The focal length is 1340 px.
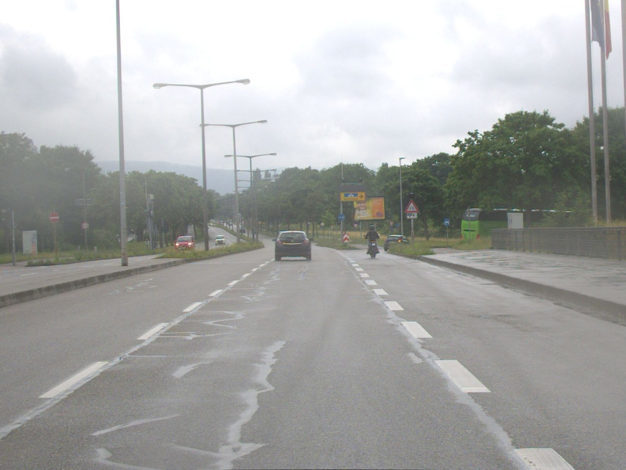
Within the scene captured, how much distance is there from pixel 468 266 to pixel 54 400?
35.4 metres

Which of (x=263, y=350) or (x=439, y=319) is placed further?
(x=439, y=319)

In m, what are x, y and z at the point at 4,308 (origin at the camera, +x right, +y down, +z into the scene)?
(-5.32, 1.25, 23.11)

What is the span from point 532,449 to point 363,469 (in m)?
1.26

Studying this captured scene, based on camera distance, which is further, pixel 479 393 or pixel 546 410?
pixel 479 393

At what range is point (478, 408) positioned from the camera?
10.7 m

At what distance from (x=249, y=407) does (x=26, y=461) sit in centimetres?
272

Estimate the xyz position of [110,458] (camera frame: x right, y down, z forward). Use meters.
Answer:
(-1.25, 1.38, 8.31)

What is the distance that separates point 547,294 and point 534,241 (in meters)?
34.1

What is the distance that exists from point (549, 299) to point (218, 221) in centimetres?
5376

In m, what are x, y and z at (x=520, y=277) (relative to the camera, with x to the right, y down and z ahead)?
(5.17, 1.05, 33.29)

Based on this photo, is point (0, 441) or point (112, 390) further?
point (112, 390)

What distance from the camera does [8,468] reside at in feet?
26.4

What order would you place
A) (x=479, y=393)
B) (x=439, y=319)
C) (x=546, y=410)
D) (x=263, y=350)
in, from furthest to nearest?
(x=439, y=319) > (x=263, y=350) > (x=479, y=393) > (x=546, y=410)

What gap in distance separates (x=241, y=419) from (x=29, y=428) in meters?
1.62

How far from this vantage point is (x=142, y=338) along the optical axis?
17.2 m

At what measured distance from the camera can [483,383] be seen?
39.9 feet

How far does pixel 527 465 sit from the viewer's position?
794cm

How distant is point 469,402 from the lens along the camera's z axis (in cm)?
1080

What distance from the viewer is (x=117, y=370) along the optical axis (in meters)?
13.3

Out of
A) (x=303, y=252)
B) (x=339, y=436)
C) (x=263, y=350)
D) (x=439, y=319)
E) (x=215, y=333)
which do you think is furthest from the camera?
(x=303, y=252)

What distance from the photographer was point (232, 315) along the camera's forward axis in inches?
849

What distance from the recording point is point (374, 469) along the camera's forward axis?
798 cm
